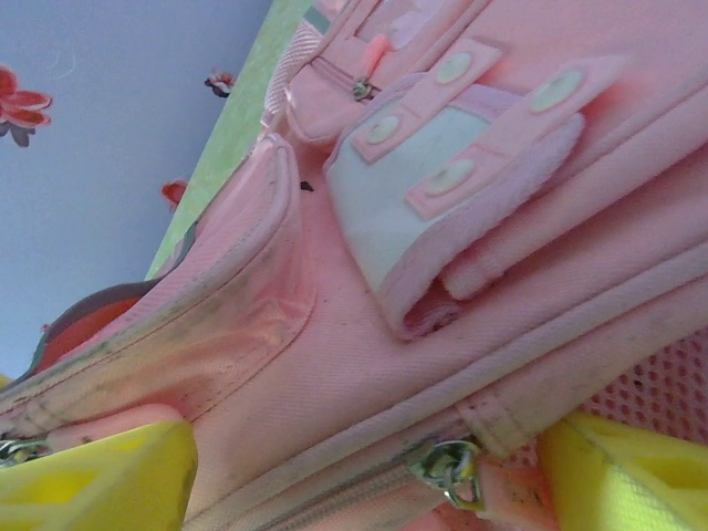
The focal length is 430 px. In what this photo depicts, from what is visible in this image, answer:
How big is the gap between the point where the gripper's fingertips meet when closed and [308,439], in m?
0.012

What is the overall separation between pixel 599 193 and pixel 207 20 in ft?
2.145

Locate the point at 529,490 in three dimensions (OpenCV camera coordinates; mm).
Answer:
(37, 48, 90)

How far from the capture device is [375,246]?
115 millimetres

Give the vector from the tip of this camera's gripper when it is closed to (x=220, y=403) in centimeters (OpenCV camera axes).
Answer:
(-3.7, -0.1, 1.7)

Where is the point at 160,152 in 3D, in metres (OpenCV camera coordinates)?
(-0.285, -0.166, 0.622)

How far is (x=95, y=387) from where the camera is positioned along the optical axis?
10.0 centimetres

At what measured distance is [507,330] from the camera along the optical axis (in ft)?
0.274

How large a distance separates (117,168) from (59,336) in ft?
1.729

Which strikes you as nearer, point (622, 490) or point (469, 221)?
point (622, 490)

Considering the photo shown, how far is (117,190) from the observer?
2.005ft

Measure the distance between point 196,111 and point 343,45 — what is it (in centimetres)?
44.1

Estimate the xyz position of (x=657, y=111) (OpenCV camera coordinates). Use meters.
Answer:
(0.060, -0.031, 0.085)

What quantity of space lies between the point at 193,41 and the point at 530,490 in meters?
0.671

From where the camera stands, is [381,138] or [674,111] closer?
[674,111]

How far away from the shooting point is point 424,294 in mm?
94

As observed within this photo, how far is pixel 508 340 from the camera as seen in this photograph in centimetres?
8.3

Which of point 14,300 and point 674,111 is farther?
point 14,300

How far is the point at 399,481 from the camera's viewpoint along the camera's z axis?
0.289 ft

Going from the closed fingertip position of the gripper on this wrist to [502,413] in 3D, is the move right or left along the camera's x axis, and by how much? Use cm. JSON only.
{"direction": "right", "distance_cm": 2.5}

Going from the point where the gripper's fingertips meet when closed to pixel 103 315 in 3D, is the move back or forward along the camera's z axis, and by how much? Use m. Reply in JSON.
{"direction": "forward", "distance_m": 0.075}

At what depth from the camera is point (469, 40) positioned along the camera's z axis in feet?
0.514

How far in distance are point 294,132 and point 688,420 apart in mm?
215

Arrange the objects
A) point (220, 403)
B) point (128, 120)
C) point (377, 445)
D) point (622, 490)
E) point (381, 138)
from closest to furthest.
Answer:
point (622, 490) < point (377, 445) < point (220, 403) < point (381, 138) < point (128, 120)

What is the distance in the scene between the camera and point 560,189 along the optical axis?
89 millimetres

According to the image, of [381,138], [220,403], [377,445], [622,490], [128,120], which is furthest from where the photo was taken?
[128,120]
